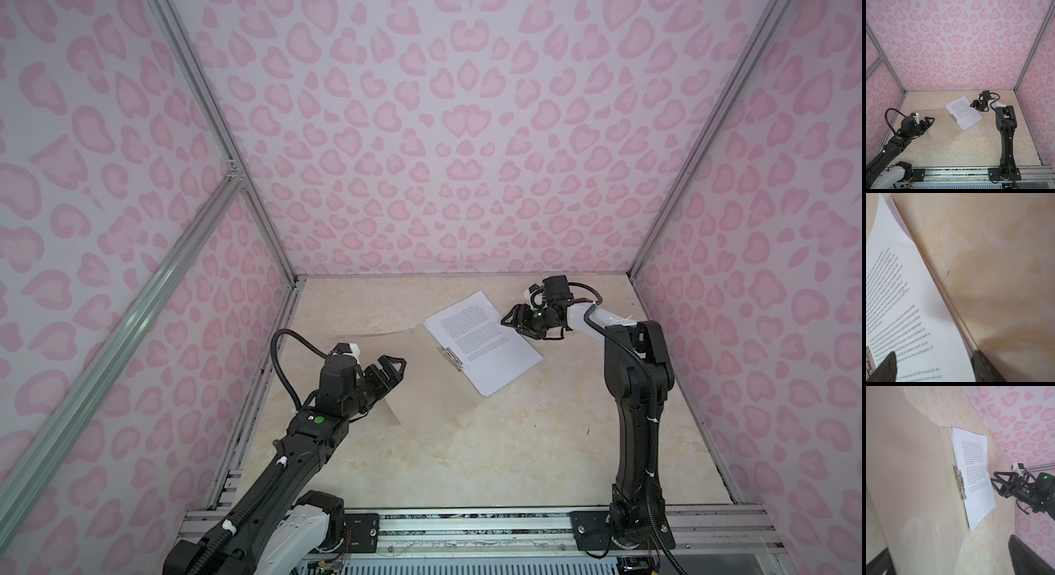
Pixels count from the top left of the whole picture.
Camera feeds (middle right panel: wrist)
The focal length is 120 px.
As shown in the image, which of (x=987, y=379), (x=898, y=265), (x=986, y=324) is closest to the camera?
(x=987, y=379)

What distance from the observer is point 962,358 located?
107 millimetres

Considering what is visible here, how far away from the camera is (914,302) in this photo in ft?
0.411

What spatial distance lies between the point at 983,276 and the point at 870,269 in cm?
17.4

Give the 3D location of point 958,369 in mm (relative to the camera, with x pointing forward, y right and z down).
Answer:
(110, -3, 68)

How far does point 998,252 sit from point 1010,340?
5.7 centimetres

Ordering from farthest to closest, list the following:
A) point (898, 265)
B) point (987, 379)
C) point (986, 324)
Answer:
point (898, 265) → point (986, 324) → point (987, 379)

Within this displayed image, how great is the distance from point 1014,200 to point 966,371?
12.3cm

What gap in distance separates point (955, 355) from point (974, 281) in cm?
6.4

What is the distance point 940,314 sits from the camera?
11.4 centimetres

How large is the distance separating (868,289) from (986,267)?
189 millimetres

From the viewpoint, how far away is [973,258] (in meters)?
0.098

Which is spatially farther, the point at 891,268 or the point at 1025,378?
the point at 891,268

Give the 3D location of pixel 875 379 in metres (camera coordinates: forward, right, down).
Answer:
(0.057, -0.046, 0.047)

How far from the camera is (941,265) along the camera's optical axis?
4.38 inches

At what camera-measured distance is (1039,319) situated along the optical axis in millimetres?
83

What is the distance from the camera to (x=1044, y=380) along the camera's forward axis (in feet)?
0.276

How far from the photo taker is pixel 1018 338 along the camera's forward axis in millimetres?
89

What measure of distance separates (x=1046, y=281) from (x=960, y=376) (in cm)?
9.5

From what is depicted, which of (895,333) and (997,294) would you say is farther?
(895,333)

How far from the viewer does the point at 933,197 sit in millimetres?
110

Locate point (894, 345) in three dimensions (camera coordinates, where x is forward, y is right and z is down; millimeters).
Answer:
(150, -89, 74)

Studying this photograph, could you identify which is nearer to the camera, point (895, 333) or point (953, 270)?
point (953, 270)
